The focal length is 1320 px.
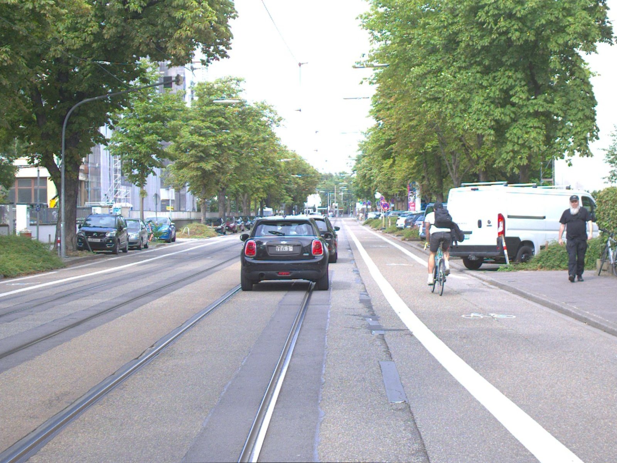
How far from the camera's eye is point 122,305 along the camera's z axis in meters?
21.7

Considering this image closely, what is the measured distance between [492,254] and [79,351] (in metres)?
21.8

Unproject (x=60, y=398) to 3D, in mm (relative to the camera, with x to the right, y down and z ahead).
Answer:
(-2051, 1371, 10890)

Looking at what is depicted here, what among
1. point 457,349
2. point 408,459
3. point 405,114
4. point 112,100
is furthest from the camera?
point 405,114

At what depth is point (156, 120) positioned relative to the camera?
217 feet

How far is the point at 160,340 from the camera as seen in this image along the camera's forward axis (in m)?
15.7

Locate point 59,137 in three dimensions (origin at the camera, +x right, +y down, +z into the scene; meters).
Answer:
(-9.03, -3.40, 47.83)

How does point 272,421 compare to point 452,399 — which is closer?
point 272,421

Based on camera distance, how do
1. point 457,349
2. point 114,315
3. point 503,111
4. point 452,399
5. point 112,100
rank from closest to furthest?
point 452,399 < point 457,349 < point 114,315 < point 503,111 < point 112,100

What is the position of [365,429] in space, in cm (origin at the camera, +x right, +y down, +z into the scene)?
(40, 138, 933)

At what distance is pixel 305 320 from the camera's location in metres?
18.7

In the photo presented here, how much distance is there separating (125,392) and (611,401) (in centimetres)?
402

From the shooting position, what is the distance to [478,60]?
45.9 m

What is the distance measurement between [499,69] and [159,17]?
475 inches

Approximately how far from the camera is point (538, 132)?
146 ft

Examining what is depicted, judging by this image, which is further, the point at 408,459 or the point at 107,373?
the point at 107,373

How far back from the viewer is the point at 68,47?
143 ft

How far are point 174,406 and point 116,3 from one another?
112 ft

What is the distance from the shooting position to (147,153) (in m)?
65.8

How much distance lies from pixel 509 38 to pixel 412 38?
1724cm

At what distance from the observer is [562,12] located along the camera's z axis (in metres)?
43.2

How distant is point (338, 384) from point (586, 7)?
38.3m

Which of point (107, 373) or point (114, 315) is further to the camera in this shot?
point (114, 315)
